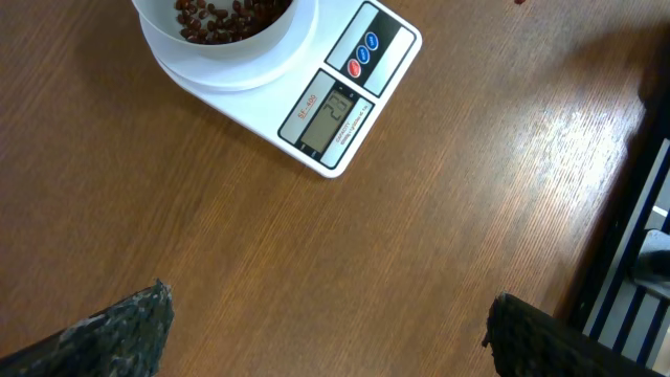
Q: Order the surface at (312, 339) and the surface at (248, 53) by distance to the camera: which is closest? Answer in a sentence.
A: The surface at (312, 339) and the surface at (248, 53) differ in depth, and the closer of them is the surface at (248, 53).
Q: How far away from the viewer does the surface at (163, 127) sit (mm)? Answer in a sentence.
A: The z-distance from the camera to the surface at (163, 127) is 296 mm.
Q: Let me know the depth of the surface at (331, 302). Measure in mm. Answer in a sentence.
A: Along the camera's viewing axis, the surface at (331, 302) is 282 mm out.
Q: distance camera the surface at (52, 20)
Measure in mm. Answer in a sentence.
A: The distance from the camera to the surface at (52, 20) comes out to 306 mm.
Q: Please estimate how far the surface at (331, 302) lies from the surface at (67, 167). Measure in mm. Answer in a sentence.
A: The vector from the surface at (331, 302) to the surface at (67, 167) has a length of 254 mm.
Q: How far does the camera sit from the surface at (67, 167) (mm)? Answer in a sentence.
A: From the viewpoint of this photo, the surface at (67, 167) is 290 mm away.
